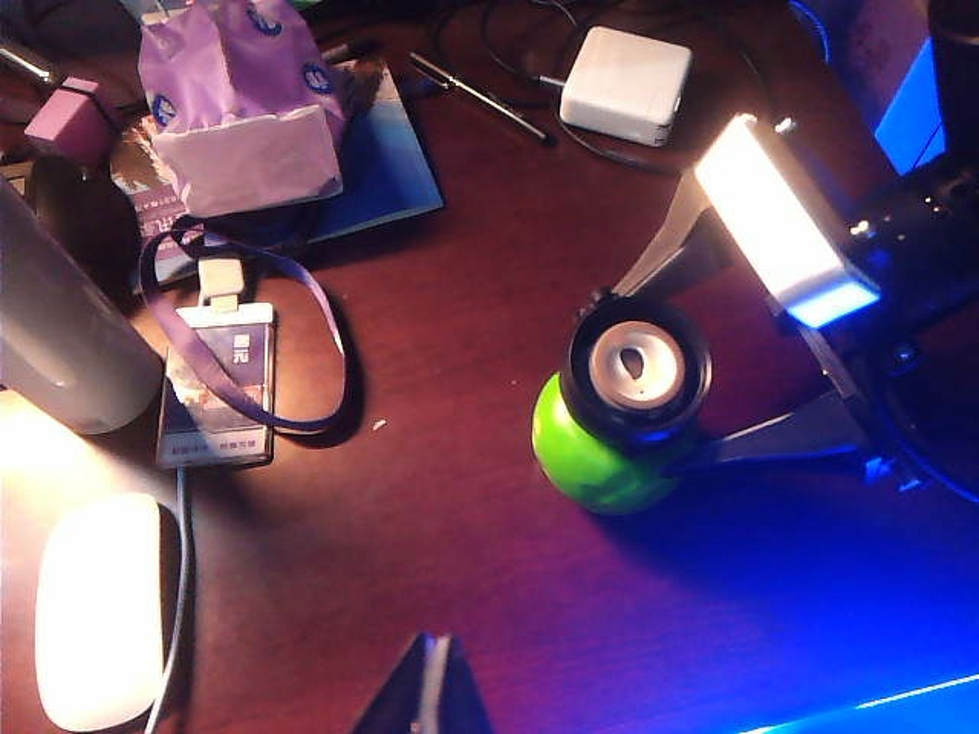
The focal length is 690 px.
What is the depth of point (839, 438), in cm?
25.9
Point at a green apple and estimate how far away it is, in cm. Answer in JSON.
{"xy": [589, 457], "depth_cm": 31.3}
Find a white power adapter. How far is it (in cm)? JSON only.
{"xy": [624, 84], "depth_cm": 48.9}
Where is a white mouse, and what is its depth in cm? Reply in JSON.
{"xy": [94, 612], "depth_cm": 34.1}
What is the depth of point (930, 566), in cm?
35.9
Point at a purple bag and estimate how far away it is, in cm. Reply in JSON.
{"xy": [237, 100], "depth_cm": 39.3}
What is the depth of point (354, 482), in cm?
38.5
